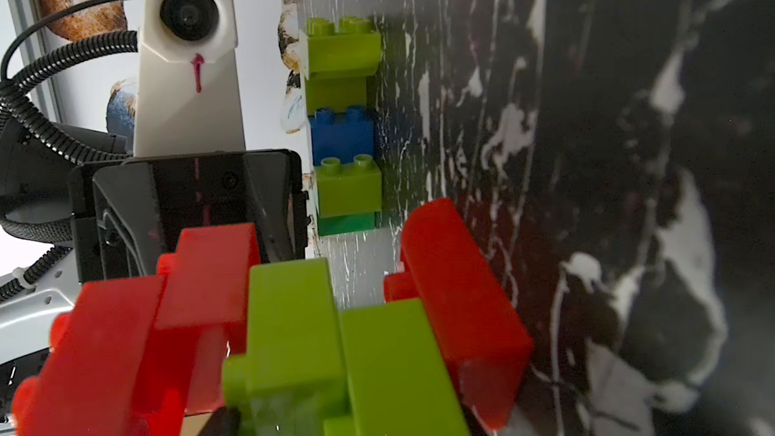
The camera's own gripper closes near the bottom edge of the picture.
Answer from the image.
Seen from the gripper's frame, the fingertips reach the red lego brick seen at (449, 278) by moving 1 inch right, 1 inch up and 1 inch forward.
